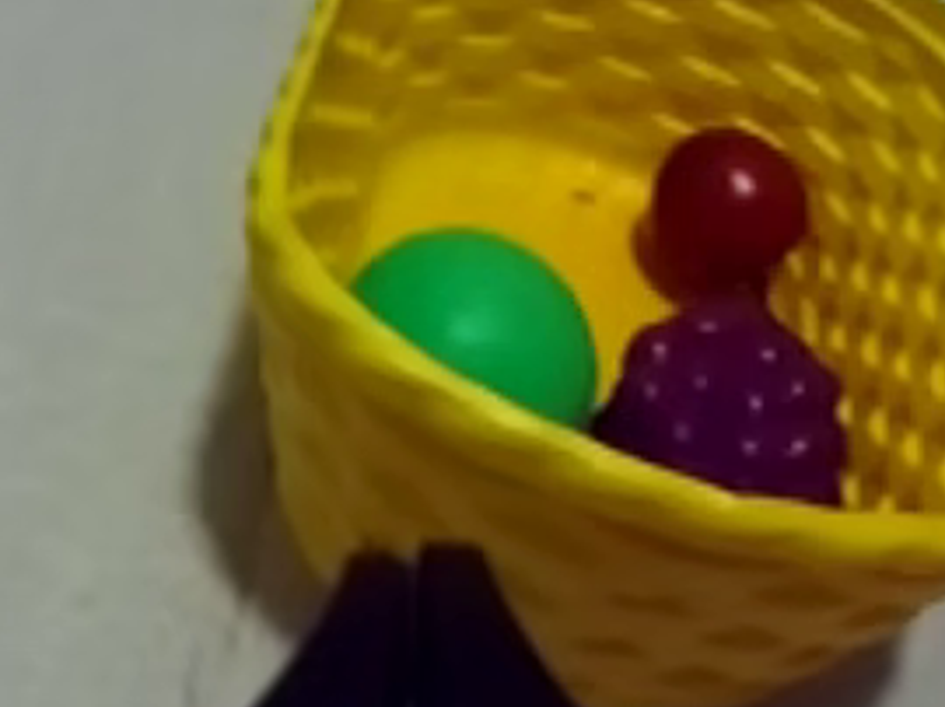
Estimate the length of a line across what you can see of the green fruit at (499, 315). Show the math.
Physical span ≈ 5.3 cm
Endpoints: (387, 248), (598, 374)
Apparent span = √((598 - 387)² + (374 - 248)²) = 246 px
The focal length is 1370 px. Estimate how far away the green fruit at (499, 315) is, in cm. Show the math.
Depth = focal length × physical span / apparent span = 1370 × 5.3 / 246 = 29.5 cm
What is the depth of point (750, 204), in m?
0.37
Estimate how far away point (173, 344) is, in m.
0.34
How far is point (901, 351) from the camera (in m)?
0.34
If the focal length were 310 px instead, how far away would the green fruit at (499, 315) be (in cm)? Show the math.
Depth = focal length × physical span / apparent span = 310 × 5.3 / 246 = 6.7 cm
